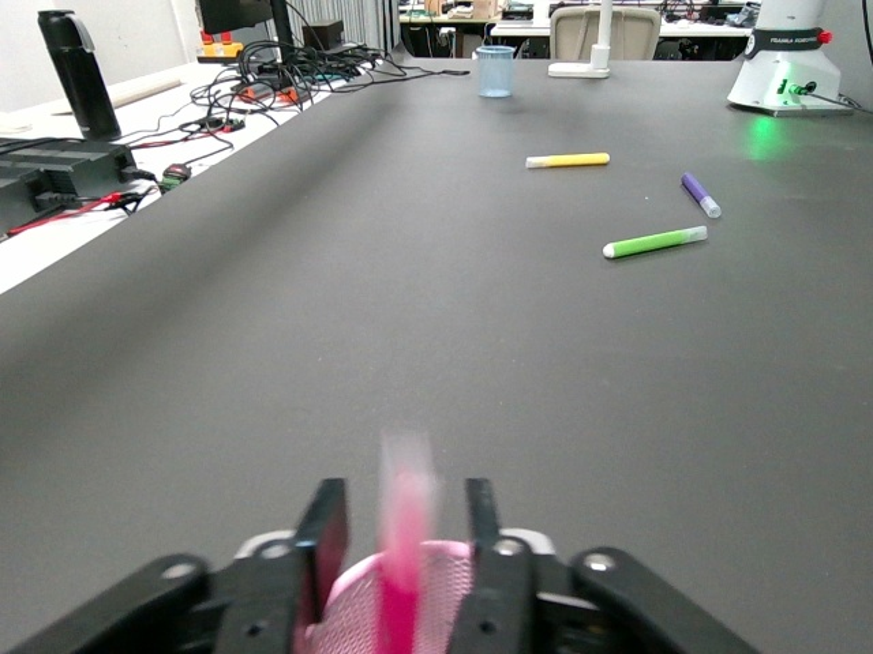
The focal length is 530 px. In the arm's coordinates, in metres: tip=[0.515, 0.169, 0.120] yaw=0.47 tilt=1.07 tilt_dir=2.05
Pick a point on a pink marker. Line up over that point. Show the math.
Pink marker: pixel (407, 545)
Where the gripper would land: (412, 574)
Error right in the picture ≈ -0.001 m
Error up in the picture ≈ 0.009 m
Picture right, in the arm's axes = (cos(yaw), sin(yaw)) = (cos(0.47), sin(0.47)) = (0.892, 0.453)
Picture up, in the arm's axes = (-sin(yaw), cos(yaw)) = (-0.453, 0.892)
Move = error right × picture right + error up × picture up = -0.001 × (0.892, 0.453) + 0.009 × (-0.453, 0.892) = (-0.005, 0.008) m
Goal = tip + move = (0.515, 0.169) + (-0.005, 0.008) = (0.510, 0.177) m
Distance to move = √((-0.005)² + 0.008²) = 0.009 m
Lined up to begin with (within 0.02 m)? 0.009 < 0.02, so yes
